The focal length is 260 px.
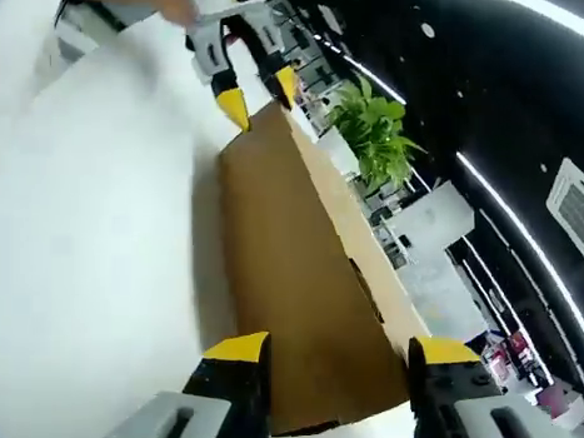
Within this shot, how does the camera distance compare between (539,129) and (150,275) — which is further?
(539,129)

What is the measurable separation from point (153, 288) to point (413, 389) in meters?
0.139

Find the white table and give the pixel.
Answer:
(74, 267)

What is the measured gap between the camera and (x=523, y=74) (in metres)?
1.414

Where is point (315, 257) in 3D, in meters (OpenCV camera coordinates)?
(0.013, 0.021, 0.145)

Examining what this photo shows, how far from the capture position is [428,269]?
42.87 inches

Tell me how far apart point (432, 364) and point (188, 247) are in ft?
0.539

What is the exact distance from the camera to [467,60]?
2092 millimetres

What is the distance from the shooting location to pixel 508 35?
1280mm

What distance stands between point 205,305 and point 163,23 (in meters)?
0.508

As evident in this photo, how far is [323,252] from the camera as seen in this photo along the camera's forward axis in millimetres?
143

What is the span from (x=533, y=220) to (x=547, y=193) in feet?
2.155

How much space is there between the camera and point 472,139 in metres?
2.979

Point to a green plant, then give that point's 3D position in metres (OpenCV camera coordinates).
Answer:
(368,134), at (0.216, -0.247, 0.713)

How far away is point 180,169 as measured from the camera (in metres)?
0.219

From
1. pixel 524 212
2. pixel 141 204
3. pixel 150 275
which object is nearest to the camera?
pixel 150 275

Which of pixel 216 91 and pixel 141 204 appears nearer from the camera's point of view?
pixel 141 204

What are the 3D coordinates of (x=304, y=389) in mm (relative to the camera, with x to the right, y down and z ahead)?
(3, 86, 113)

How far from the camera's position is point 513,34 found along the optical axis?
1.216 meters
